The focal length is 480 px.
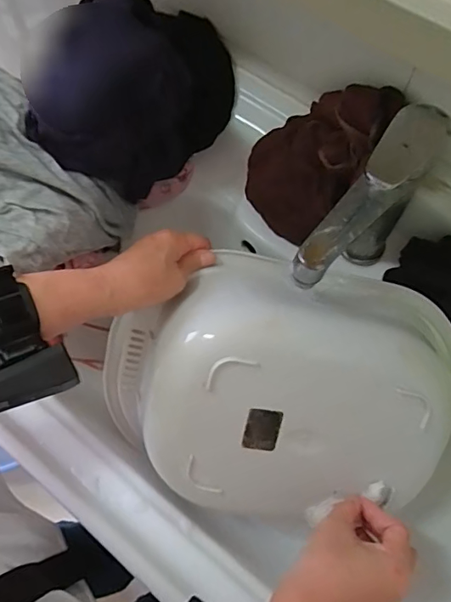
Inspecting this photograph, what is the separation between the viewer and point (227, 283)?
17.19 inches

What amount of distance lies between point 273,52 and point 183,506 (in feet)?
1.57

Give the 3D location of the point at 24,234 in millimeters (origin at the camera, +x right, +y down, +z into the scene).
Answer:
(-175, -58, 420)

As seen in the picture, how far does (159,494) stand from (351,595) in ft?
0.65

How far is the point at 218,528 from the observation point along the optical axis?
463 millimetres

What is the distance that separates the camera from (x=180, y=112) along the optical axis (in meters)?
0.48

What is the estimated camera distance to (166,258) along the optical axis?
1.343 feet

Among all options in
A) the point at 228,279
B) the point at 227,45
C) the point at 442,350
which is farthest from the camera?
the point at 227,45

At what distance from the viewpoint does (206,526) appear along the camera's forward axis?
0.45 meters

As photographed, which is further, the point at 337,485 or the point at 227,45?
the point at 227,45

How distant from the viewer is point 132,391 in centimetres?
48.5

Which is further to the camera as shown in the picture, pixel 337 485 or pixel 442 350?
pixel 442 350

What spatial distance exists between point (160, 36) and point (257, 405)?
334mm

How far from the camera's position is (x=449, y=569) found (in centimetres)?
44.9

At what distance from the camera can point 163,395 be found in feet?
1.36

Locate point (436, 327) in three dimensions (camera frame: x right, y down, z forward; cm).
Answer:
(21.0, 2.7, 49.0)

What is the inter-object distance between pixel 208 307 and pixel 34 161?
203 millimetres

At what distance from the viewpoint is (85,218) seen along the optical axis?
0.46 meters

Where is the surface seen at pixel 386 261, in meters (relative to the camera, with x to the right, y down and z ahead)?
(0.175, -0.043, 0.537)

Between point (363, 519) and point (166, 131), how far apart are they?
405 mm

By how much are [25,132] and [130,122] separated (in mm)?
94

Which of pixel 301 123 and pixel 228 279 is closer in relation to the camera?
pixel 228 279

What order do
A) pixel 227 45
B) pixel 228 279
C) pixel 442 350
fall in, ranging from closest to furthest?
pixel 228 279
pixel 442 350
pixel 227 45
